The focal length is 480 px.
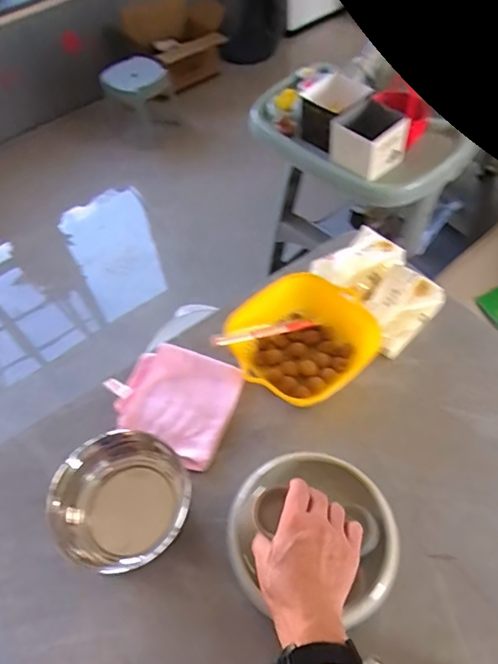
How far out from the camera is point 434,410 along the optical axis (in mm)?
701

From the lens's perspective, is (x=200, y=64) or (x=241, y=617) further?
(x=200, y=64)

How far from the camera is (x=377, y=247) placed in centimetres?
78.5

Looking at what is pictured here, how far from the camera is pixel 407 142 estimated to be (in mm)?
1001

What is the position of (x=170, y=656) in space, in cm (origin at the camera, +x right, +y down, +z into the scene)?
(-9.0, 37.4, 55.5)

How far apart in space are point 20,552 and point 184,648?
232mm

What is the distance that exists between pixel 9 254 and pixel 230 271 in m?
1.276

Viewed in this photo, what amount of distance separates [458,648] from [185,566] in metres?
0.318

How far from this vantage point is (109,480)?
2.043ft

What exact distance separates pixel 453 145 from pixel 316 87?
326 millimetres

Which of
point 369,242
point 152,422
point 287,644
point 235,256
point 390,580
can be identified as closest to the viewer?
point 287,644

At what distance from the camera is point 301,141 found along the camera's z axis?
112.9 cm

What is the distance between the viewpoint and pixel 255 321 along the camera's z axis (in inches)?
28.75

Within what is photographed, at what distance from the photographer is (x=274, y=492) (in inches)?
21.85

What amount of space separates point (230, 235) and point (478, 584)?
1690 millimetres

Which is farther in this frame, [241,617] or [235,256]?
[235,256]

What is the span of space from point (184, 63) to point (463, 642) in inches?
99.42

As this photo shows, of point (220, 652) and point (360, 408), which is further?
point (360, 408)

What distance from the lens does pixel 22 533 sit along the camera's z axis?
608mm

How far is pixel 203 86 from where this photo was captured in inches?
97.62

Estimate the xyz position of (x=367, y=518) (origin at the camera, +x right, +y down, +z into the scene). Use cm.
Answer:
(14.2, 22.3, 57.4)

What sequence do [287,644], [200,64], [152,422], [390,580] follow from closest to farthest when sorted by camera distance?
[287,644]
[390,580]
[152,422]
[200,64]

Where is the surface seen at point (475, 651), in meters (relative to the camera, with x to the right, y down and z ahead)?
(0.244, 0.345, 0.519)
